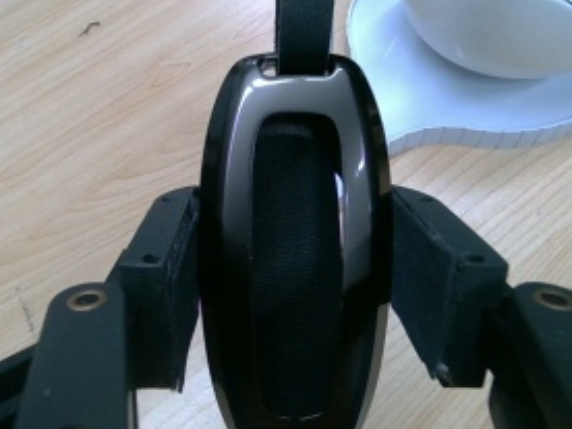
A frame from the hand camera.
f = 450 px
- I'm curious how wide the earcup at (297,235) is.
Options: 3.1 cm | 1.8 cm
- 1.8 cm
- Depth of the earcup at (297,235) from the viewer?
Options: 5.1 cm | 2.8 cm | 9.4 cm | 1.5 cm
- 9.4 cm
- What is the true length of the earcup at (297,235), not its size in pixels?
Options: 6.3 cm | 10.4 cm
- 6.3 cm
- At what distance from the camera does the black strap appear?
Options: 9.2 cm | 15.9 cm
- 9.2 cm
